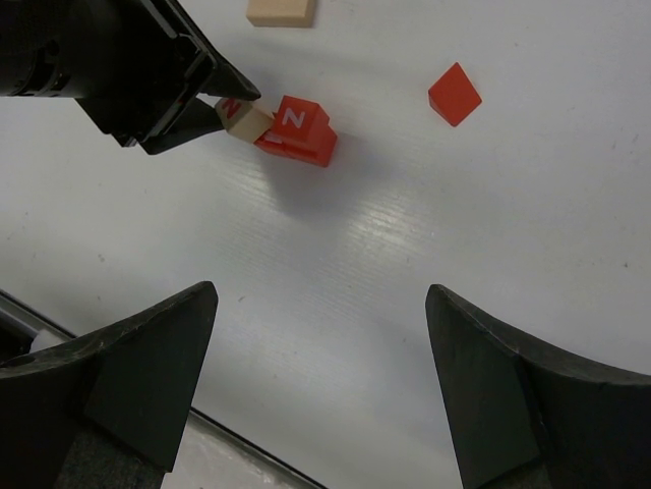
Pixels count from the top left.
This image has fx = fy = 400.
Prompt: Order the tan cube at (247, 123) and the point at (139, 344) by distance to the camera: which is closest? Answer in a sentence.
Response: For the tan cube at (247, 123) versus the point at (139, 344), closer to the camera is the point at (139, 344).

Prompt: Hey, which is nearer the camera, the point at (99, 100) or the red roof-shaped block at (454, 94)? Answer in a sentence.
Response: When the point at (99, 100) and the red roof-shaped block at (454, 94) are compared by distance to the camera, the closer is the point at (99, 100).

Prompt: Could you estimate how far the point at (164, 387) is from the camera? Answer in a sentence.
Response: Along the camera's viewing axis, the point at (164, 387) is 10.6 cm out.

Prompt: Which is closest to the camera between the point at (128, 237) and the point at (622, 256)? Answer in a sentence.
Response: Looking at the point at (128, 237) and the point at (622, 256), what sits nearer the lens is the point at (622, 256).

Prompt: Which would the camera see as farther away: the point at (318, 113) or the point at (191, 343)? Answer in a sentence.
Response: In terms of distance to the camera, between the point at (318, 113) and the point at (191, 343) the larger belongs to the point at (318, 113).

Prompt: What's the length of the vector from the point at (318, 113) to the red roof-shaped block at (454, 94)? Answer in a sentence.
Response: A string stretched from the point at (318, 113) to the red roof-shaped block at (454, 94) would measure 10.4 cm.

